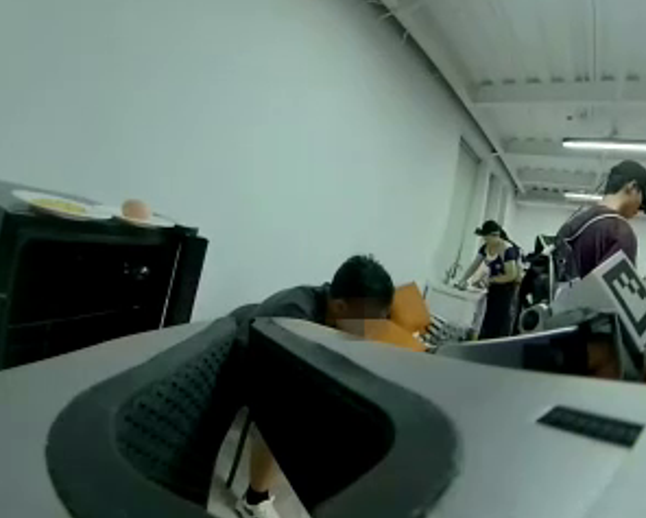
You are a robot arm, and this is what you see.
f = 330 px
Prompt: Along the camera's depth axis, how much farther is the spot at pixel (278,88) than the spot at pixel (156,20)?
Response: 51.9 centimeters

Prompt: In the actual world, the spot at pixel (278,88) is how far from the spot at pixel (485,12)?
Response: 172.6 centimeters

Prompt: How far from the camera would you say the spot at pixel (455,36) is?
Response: 221.8 centimeters

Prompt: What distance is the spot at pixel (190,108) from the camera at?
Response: 108.6 centimeters

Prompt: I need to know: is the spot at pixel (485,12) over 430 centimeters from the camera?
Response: Nope

